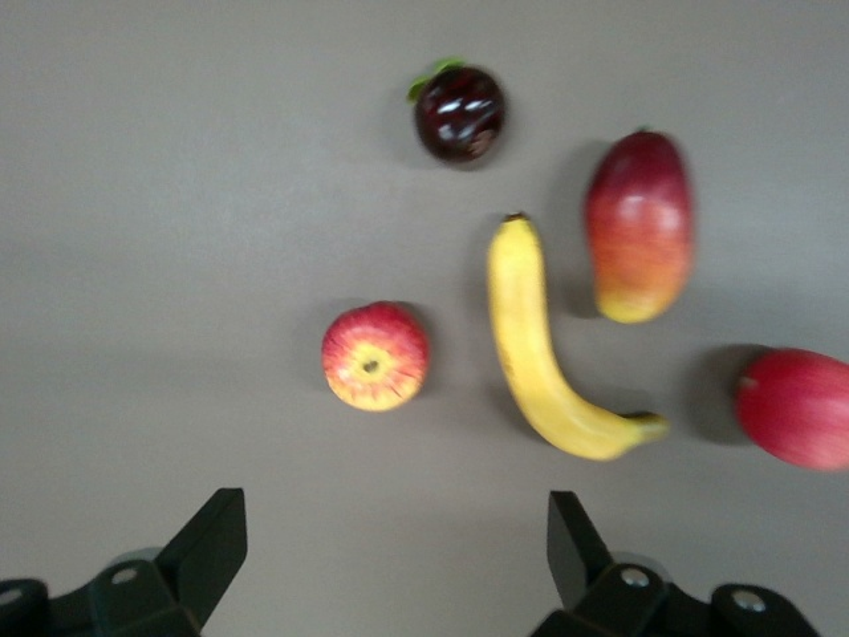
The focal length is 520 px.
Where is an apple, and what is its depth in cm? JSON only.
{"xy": [376, 351], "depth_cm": 32.7}
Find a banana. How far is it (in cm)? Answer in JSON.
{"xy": [576, 425], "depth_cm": 35.5}
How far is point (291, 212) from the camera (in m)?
0.378
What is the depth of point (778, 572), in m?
0.396
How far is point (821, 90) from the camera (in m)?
0.344
